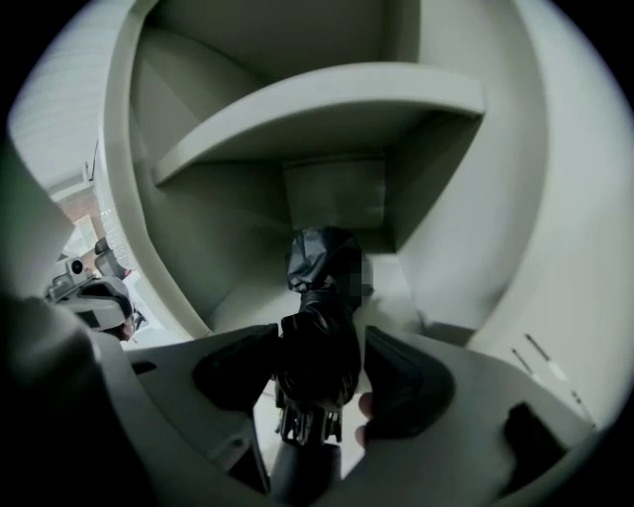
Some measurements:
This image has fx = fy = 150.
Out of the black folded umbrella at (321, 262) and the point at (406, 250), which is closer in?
black folded umbrella at (321, 262)
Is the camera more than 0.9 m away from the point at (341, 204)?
no
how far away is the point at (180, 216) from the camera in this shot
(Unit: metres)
0.144
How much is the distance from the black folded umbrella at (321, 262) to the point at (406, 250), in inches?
6.7
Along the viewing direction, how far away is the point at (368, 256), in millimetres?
293
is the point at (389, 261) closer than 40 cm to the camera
yes
